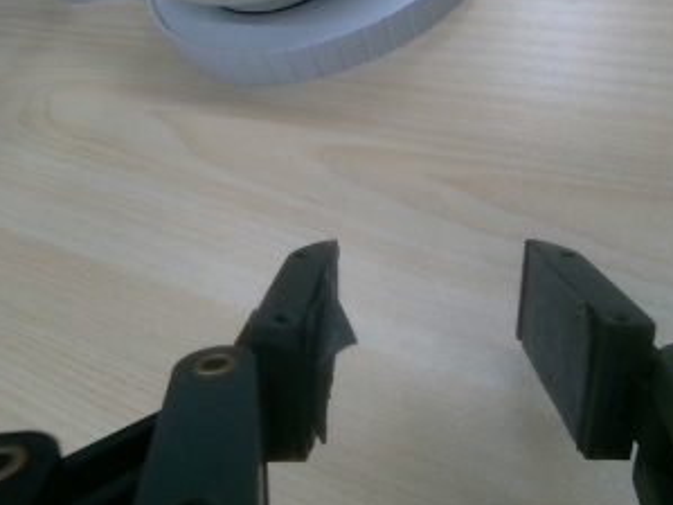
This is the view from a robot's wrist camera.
How far does the point at (93,316) sit from the point at (163,251)? I need it in cm. Roughly is fine.
=> 3 cm.
is the camera less than 16 cm away from the point at (39,104)
a) No
b) Yes
=> a)
Distance of the point at (246,158) from the lens?
a) 9 cm
b) 38 cm
c) 19 cm
=> c)
